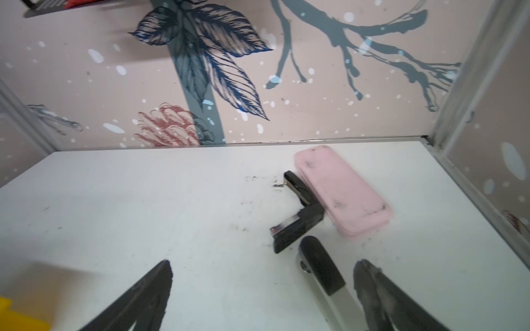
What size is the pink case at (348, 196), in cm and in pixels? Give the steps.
True size: about 19.3 cm
Edges: (315, 147), (371, 229)
Size in the image = sqrt((371 - 315)^2 + (229 - 147)^2) = 99 px
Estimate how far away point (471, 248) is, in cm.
26.6
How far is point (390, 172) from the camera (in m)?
0.385
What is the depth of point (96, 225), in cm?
37.7
